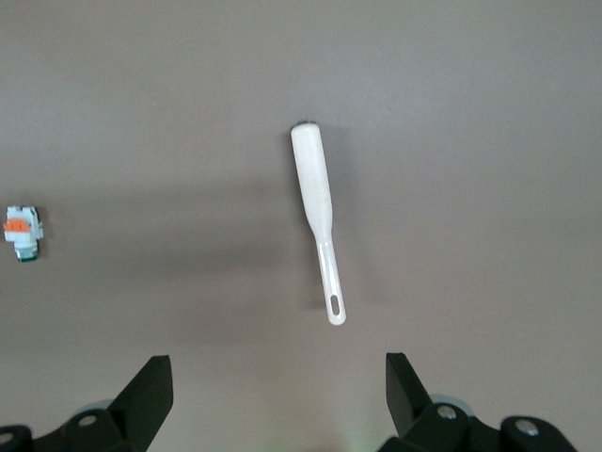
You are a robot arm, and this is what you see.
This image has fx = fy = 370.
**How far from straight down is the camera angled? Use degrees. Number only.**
14

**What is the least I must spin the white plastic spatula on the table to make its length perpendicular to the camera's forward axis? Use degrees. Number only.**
80

